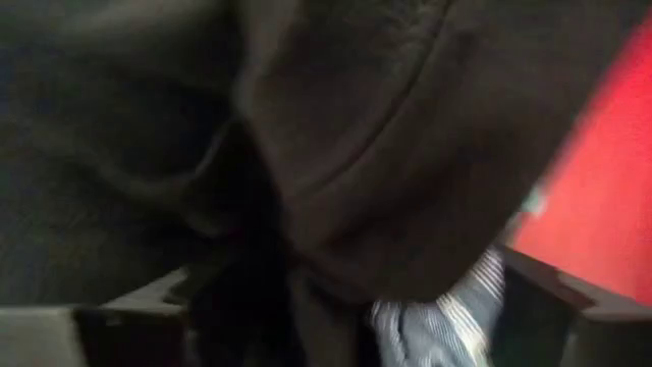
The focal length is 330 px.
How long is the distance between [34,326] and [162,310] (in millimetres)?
23

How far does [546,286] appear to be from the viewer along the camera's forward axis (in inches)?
2.62

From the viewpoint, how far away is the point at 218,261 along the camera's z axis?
7.7 cm

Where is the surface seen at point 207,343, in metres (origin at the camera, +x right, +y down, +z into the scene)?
(-0.024, 0.032, 0.066)

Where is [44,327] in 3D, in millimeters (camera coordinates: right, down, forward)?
(-29, 15, 33)

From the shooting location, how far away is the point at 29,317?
1.32 inches

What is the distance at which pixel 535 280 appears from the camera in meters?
0.069

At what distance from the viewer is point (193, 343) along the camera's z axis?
0.198ft

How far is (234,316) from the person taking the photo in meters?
0.080

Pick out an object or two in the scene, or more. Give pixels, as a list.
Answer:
- striped shirt (438, 321)

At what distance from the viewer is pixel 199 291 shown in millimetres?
63

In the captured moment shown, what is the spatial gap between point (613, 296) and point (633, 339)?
16 mm

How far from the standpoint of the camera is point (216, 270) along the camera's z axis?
0.071 metres

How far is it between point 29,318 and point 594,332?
80mm
